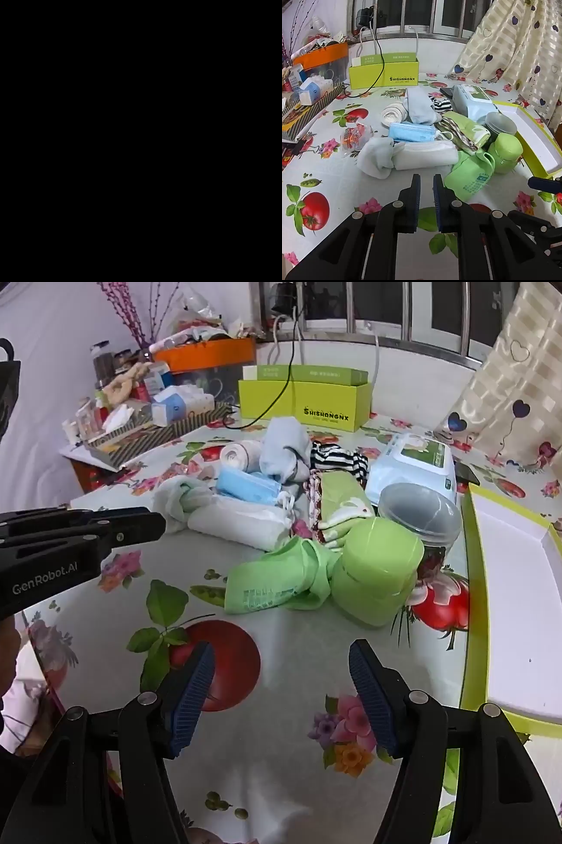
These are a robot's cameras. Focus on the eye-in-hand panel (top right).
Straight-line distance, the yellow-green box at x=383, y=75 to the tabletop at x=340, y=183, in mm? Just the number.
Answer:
407
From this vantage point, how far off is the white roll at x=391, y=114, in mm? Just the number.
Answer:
246
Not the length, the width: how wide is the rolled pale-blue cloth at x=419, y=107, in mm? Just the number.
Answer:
49
